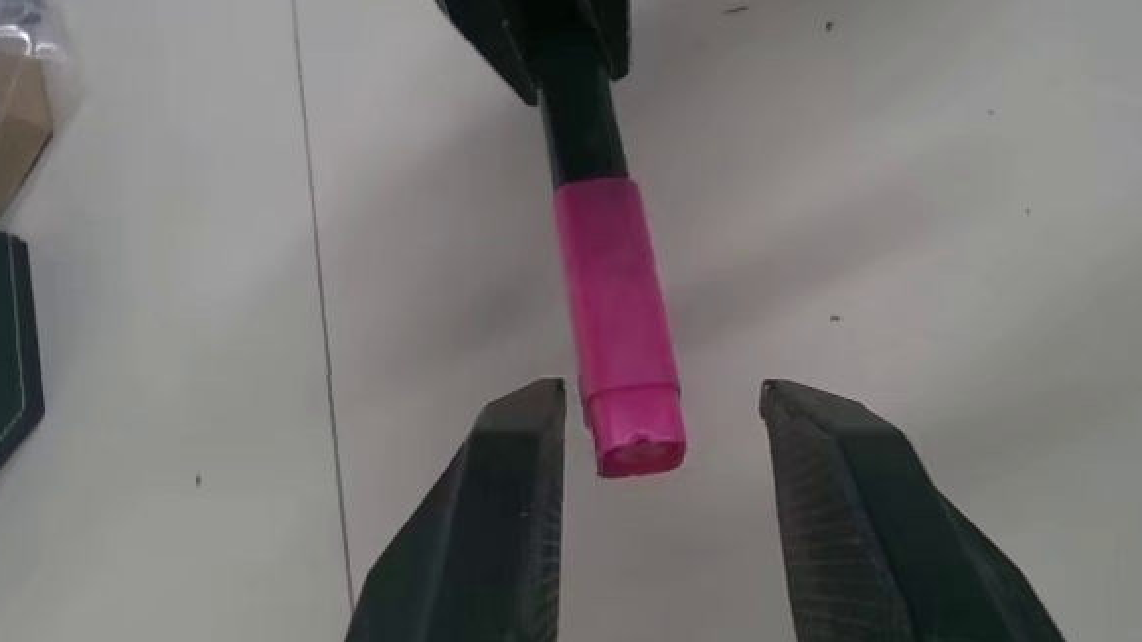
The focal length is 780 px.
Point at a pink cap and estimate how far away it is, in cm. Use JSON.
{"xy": [627, 378], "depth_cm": 9.7}
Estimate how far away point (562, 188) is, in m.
0.109
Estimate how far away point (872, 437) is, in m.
0.076
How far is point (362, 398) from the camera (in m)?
0.241
